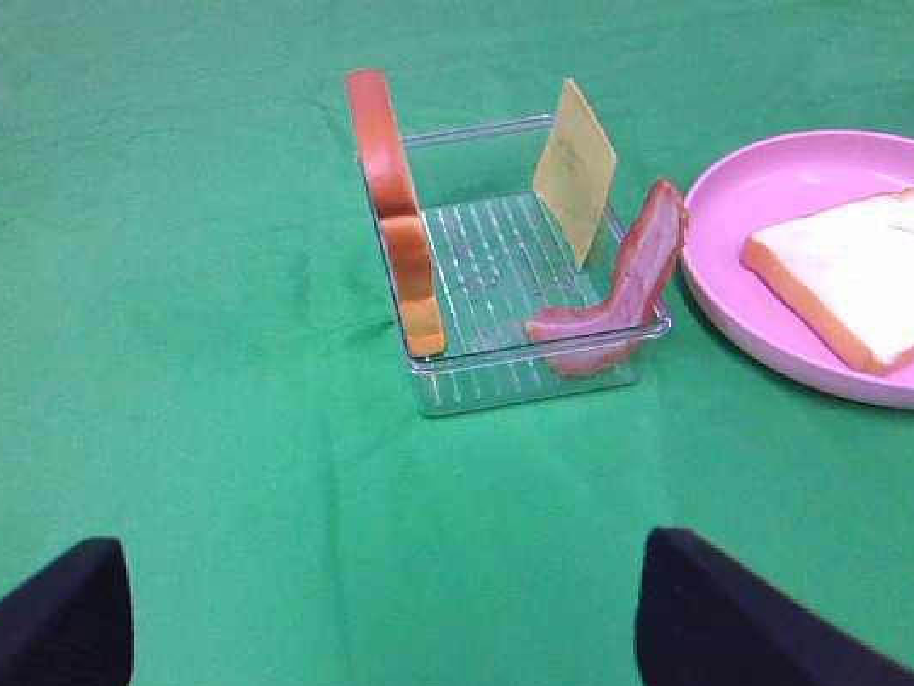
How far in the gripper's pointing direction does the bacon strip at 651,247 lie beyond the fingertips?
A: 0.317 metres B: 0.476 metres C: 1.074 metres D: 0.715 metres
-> A
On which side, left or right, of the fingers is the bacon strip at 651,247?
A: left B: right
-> B
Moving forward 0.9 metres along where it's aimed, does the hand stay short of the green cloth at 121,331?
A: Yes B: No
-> B
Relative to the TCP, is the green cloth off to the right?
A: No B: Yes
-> A
